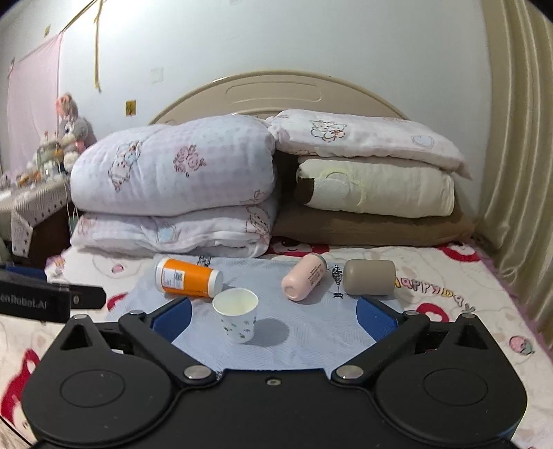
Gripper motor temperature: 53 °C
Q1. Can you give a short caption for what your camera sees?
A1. A robot gripper faces a bed with folded bedding and a few small objects laid out on a cloth.

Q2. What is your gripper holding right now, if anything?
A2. My gripper isn't holding anything.

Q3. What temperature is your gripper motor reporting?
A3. My gripper motor is reporting 53 °C.

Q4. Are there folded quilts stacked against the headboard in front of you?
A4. Yes, folded quilts are stacked against the headboard.

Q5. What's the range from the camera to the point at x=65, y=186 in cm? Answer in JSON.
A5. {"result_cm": 100.2}

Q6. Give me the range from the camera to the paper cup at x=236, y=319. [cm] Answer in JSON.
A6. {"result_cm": 38.2}

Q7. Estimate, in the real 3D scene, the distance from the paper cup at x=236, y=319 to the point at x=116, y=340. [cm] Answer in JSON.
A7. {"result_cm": 31.7}

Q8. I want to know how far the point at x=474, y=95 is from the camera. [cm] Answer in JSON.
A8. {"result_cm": 81.5}

